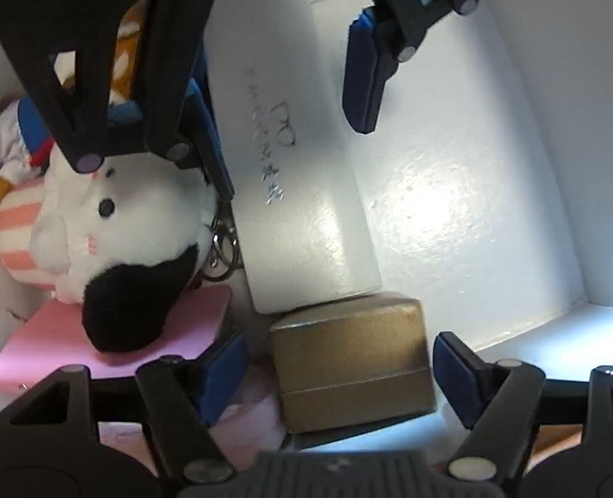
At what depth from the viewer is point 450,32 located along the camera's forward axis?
0.219 metres

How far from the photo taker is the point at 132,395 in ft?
0.278

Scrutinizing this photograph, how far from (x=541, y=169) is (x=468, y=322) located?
0.305 feet

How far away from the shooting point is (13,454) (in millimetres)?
54

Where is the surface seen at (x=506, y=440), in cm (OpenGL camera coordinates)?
(3.1, -3.1, -6.2)

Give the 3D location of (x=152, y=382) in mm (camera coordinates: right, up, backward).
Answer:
(-32, -27, -84)

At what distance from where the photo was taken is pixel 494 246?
0.217 m

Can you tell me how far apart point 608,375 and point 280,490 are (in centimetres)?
7.1

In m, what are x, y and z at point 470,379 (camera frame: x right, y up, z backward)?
(0.038, -0.031, -0.096)

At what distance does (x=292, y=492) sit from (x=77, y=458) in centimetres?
3.3

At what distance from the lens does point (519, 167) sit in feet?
0.712

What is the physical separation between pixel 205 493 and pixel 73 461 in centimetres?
2.2

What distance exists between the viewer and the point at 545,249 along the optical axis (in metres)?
0.216

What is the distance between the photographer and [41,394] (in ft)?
0.244

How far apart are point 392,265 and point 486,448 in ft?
0.525

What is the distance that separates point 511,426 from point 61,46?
0.108 meters

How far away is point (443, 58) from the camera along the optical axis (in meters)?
0.219

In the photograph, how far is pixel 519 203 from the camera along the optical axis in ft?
0.711
